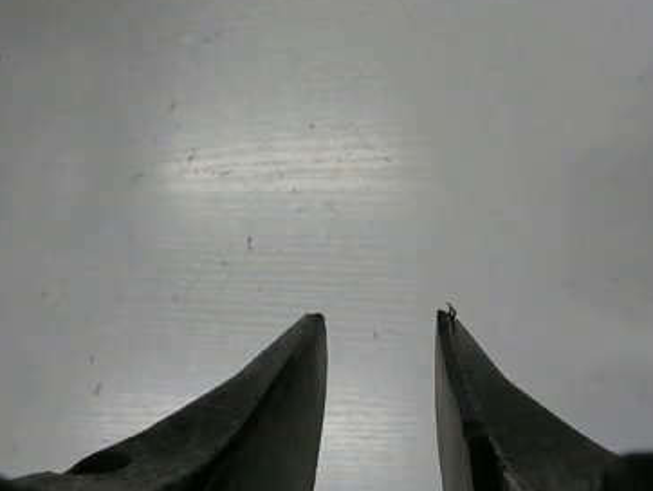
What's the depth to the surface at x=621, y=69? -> 29.4 centimeters.
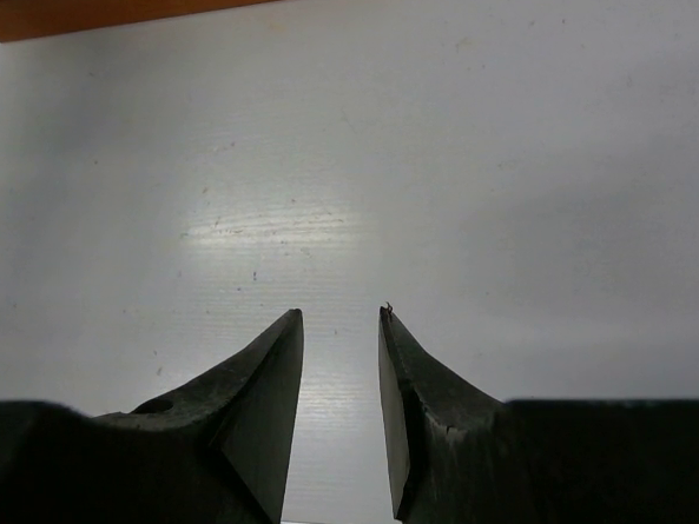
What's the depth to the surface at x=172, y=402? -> 8.0 centimeters.
